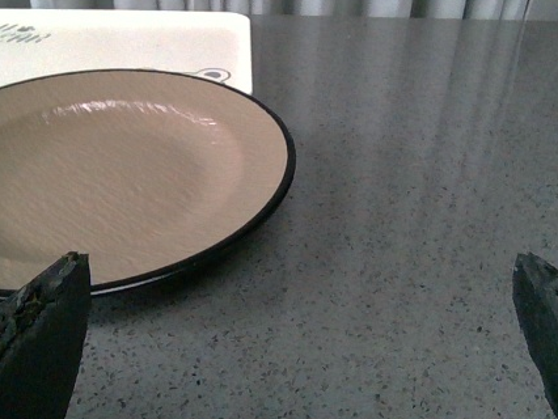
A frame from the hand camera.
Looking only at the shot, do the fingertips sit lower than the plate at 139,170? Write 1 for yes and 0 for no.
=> 1.
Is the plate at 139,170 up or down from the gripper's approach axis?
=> It's down.
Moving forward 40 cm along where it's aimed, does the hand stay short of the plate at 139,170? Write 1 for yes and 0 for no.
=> 0
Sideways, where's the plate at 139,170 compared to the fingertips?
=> Roughly 7.6 cm to the left.
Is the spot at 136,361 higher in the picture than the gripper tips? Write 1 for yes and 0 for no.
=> 0.
